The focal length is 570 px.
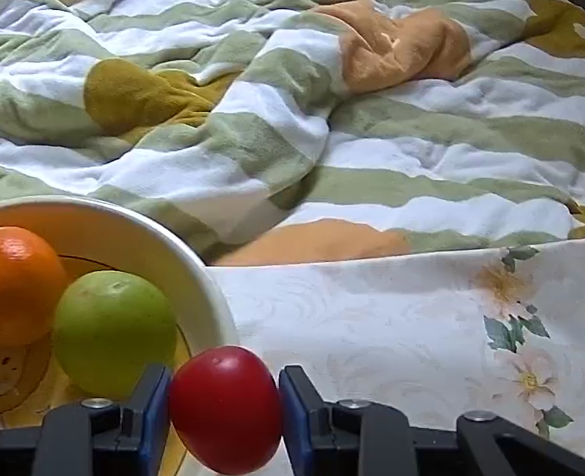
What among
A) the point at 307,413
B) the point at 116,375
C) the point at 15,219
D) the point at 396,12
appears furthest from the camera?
the point at 396,12

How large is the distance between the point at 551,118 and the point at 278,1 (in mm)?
430

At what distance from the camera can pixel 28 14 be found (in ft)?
2.412

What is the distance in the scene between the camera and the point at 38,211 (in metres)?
0.266

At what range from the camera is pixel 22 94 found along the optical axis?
61.9 cm

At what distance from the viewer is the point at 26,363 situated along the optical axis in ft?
0.782

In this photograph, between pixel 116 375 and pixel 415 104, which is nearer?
pixel 116 375

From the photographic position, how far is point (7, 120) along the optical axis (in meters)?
0.613

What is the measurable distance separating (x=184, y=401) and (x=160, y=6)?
33.59 inches

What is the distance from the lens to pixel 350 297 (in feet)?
0.968

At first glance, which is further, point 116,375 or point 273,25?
point 273,25

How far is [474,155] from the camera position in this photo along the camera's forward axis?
646mm

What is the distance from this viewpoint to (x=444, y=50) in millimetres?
743

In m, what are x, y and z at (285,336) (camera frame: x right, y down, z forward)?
(-0.003, 0.046, 0.268)

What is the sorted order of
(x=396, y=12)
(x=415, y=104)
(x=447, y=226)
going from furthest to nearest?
1. (x=396, y=12)
2. (x=415, y=104)
3. (x=447, y=226)

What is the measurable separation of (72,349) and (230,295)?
100 mm

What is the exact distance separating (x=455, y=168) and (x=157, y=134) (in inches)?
12.88

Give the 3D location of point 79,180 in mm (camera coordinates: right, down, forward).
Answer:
(-225, -62, 581)

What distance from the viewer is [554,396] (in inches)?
9.87

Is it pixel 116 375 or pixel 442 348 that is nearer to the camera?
pixel 116 375

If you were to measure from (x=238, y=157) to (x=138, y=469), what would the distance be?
0.443 metres

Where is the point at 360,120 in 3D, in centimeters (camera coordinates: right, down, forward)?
(8.3, -14.1, 68.5)

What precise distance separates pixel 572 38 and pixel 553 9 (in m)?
0.091
